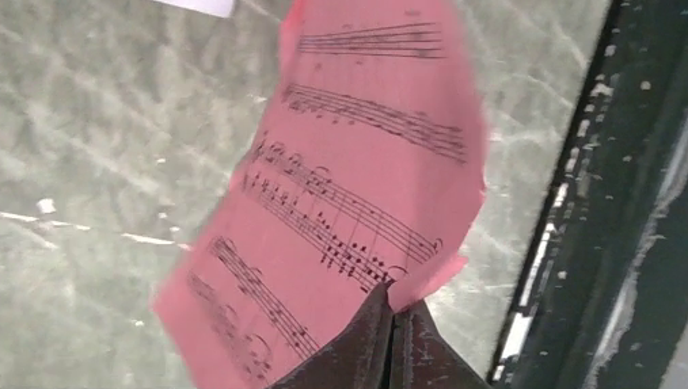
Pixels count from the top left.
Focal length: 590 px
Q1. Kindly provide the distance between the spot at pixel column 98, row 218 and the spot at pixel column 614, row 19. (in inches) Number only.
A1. 11.3

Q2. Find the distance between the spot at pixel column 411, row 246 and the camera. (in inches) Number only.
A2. 5.4

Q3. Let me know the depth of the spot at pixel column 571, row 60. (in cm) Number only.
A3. 30.3

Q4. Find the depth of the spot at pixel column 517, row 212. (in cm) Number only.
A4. 32.6

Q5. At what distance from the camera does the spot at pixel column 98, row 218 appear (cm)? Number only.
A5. 31.5

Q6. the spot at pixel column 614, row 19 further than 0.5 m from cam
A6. Nope.

